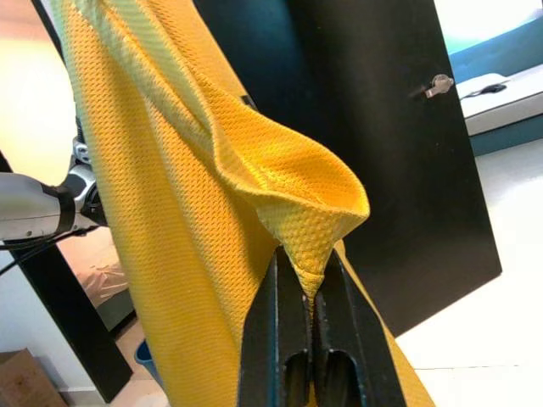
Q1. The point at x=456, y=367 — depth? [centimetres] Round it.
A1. 95 centimetres.

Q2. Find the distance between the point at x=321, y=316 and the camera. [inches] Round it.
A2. 3 inches.

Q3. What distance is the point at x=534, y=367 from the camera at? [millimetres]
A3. 911 millimetres.

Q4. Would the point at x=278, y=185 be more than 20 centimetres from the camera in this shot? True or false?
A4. False.

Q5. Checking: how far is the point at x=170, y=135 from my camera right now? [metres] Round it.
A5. 0.11 metres.

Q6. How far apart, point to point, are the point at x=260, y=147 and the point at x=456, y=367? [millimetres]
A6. 1118 millimetres.

